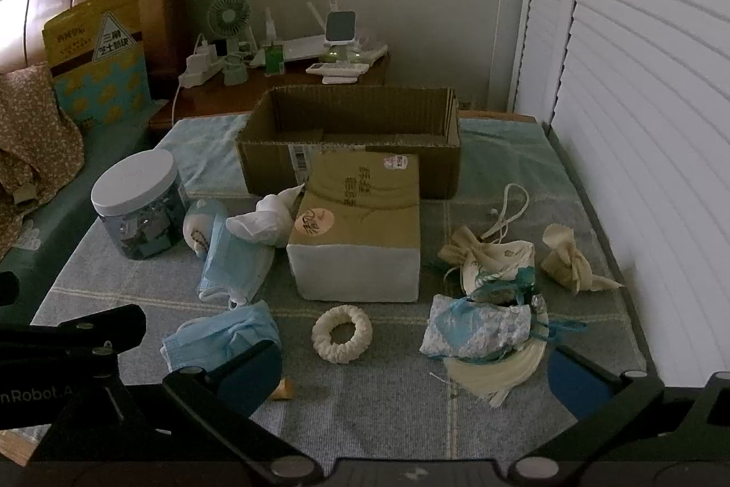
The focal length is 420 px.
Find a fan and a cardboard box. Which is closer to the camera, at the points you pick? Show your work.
Fan: pixel (231, 11), depth ~ 72.0 cm
Cardboard box: pixel (354, 242), depth ~ 28.1 cm
Depths: 28.1 < 72.0
Answer: cardboard box
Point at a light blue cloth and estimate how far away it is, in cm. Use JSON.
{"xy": [209, 342], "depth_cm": 24.8}
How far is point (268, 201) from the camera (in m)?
0.341
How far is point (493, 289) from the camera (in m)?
0.280
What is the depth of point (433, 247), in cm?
36.7
